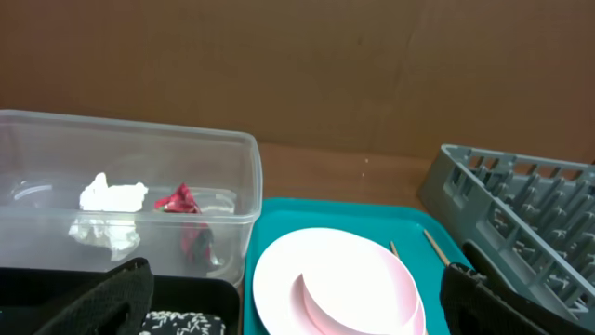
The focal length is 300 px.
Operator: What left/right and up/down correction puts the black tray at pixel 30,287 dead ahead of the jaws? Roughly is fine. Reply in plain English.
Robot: Aligning the claw with the black tray at pixel 30,287 in the gripper frame takes 24 centimetres left and 14 centimetres down.
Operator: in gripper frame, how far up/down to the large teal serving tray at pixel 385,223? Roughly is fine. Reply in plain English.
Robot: The up/down offset of the large teal serving tray at pixel 385,223 from the tool axis, in gripper coordinates, is 21 centimetres down.
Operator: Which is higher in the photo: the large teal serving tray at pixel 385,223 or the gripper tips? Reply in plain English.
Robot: In the photo, the large teal serving tray at pixel 385,223 appears higher than the gripper tips.
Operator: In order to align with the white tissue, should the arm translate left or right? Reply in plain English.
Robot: Horizontally, the white tissue is offset from the gripper to the left.
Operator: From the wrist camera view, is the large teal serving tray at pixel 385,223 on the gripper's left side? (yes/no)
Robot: No
